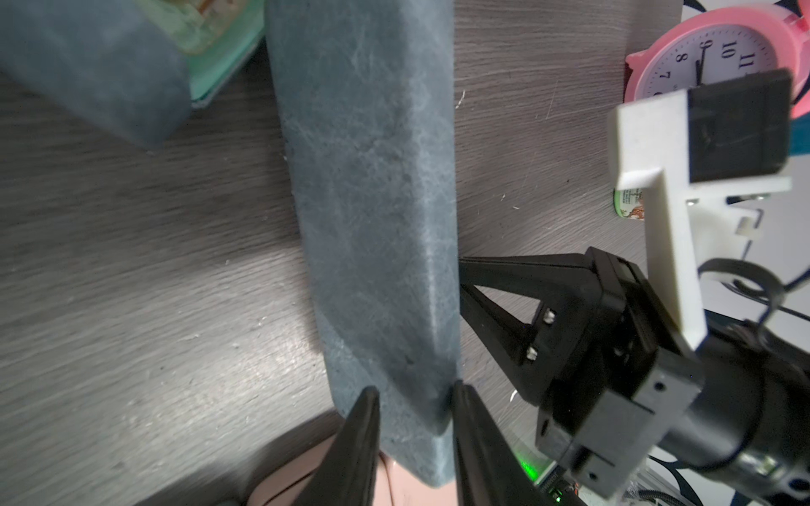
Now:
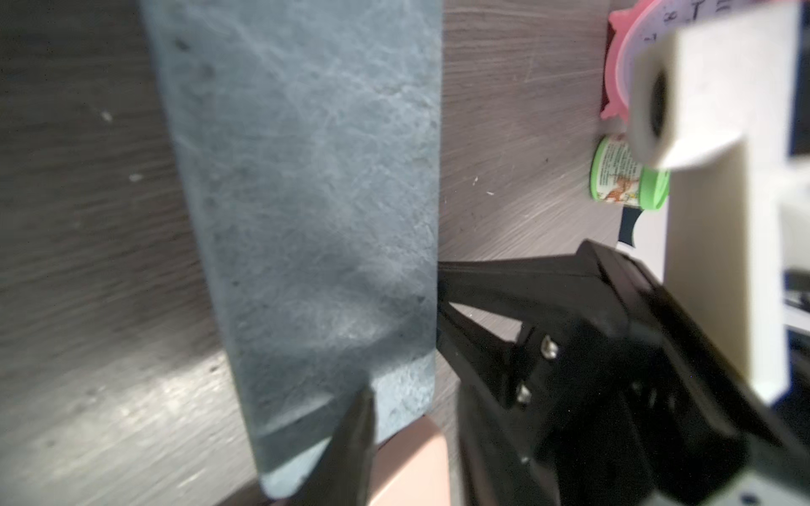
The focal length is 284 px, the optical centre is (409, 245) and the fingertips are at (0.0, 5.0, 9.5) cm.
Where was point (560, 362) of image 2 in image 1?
[556, 325]
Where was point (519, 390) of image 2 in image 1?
[528, 351]
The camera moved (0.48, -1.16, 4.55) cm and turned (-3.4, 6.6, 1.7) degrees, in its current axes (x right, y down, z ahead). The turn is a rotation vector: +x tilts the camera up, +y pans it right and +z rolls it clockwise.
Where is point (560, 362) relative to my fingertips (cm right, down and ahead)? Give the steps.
In image 1: (556, 325)
Lens distortion: small
Corrected for the turn = (556, 325) rotated by (3.4, -6.6, -1.7) degrees = (517, 300)
Parallax in y = 300 - 362 = -62 px
Pixels from centre = 300 - 245 = 55 px
Depth = (focal length * move down - pixels from centre * move ahead) / parallax = (284 * (-1.16) - 55 * 4.55) / (-62) = (-329.44 - 250.25) / (-62) = -579.69 / (-62) = 9.3 cm
Right of the camera: about 5.0 cm
Down from the camera: about 3.6 cm
From the fingertips = (right, down, depth) - fingertips = (5.0, 3.6, 9.3) - (0.0, 5.0, 9.5) = (5.0, -1.4, -0.2) cm
If I closed now, would that point be between the fingertips? maybe
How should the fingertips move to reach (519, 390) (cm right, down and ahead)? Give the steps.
In image 1: (528, 351)
Lens distortion: small
Corrected for the turn = (528, 351) rotated by (3.4, -6.6, -1.7) degrees = (492, 326)
Parallax in y = 326 - 390 = -64 px
Pixels from centre = 326 - 245 = 81 px
Depth = (focal length * move down - pixels from centre * move ahead) / parallax = (284 * (-1.16) - 81 * 4.55) / (-64) = (-329.44 - 368.55) / (-64) = -697.99 / (-64) = 10.9 cm
Right of the camera: about 4.2 cm
Down from the camera: about 5.2 cm
From the fingertips = (right, down, depth) - fingertips = (4.2, 5.2, 10.9) - (0.0, 5.0, 9.5) = (4.2, 0.2, 1.4) cm
If I closed now, would that point be between the fingertips? maybe
